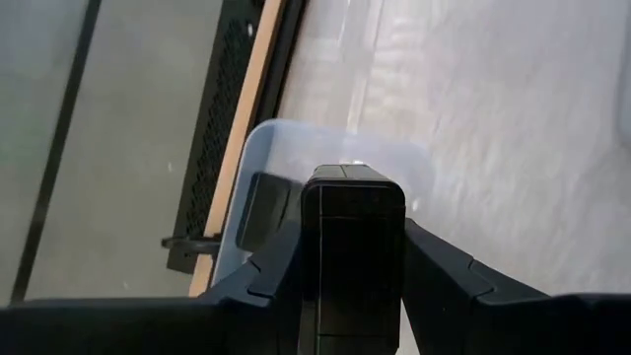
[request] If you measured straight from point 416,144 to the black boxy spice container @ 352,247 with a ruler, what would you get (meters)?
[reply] Approx. 0.225 m
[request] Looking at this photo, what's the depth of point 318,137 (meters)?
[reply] Approx. 0.315 m
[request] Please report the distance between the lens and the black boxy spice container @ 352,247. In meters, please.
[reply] Approx. 0.093 m
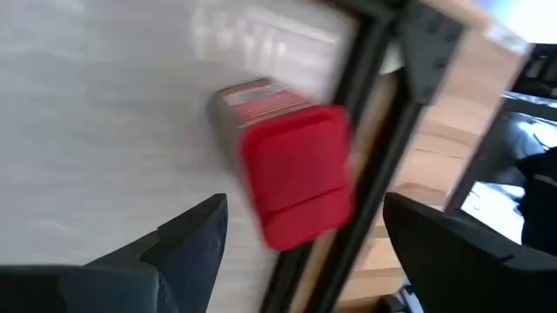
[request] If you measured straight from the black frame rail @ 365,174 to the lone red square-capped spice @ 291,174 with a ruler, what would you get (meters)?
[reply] Approx. 0.153 m
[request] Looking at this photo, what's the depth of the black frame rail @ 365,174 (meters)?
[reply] Approx. 0.255 m
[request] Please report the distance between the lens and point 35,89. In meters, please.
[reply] Approx. 0.143 m
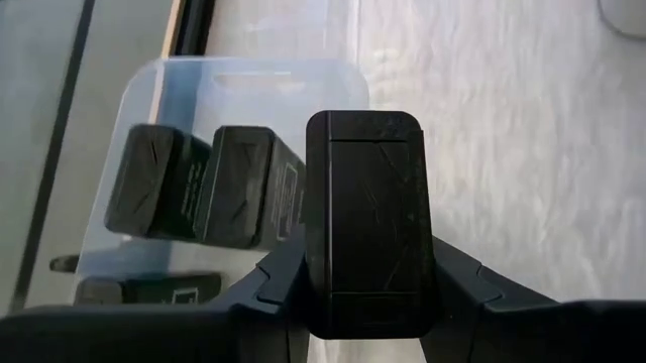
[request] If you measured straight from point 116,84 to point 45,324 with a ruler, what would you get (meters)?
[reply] Approx. 1.782 m
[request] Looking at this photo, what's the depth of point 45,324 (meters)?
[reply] Approx. 0.035 m
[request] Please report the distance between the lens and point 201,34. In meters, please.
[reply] Approx. 0.281 m
